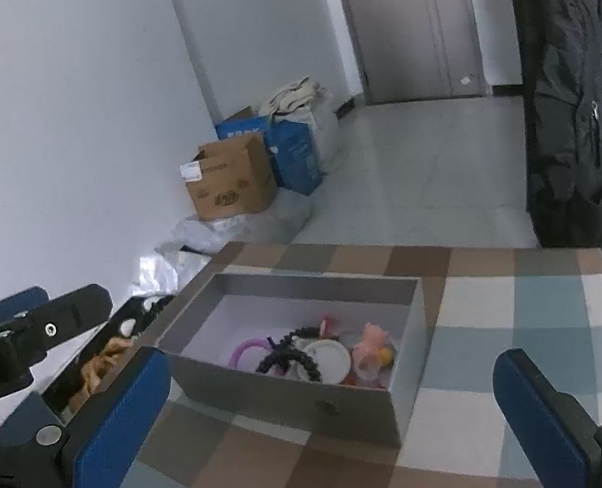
[request] The point at (468, 211) and the point at (277, 174): how much farther off is the second one in centimetres? Leave out the unit.
[reply] 26.3
[request] Note to self: check how much farther the point at (458, 137) is from the camera than the point at (196, 350). In centimetres, please. Leave out the unit.
[reply] 140.8
[request] Give me the range from the camera to the point at (367, 441). In centimetres, please. Leave out the unit.
[reply] 22.6
[request] I need to know if the point at (179, 438) is closer than 40 cm to the camera.
[reply] yes
[request] If you stretched a string from the point at (468, 211) straight to the point at (196, 350), how long would it be in centimetres? Leave out the unit.
[reply] 109.0
[request] i need the depth for the point at (459, 396)
In centimetres, please. Leave out the unit.
[reply] 23.3
